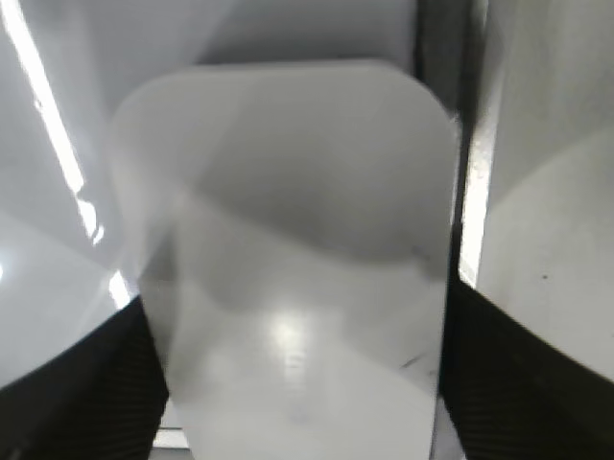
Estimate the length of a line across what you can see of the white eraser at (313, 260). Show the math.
True span ≈ 6.2 cm
Opposite edges: (136, 260), (446, 260)
Span in the image = 446 − 136 = 310 px
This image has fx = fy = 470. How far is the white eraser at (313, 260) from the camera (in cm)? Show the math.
Depth = focal length × true span / span in the image = 470 × 6.2 / 310 = 9.4 cm
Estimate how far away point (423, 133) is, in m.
0.08
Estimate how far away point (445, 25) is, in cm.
10.1
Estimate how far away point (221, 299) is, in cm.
9.8
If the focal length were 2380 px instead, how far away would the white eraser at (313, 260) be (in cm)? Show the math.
Depth = focal length × true span / span in the image = 2380 × 6.2 / 310 = 47.6 cm
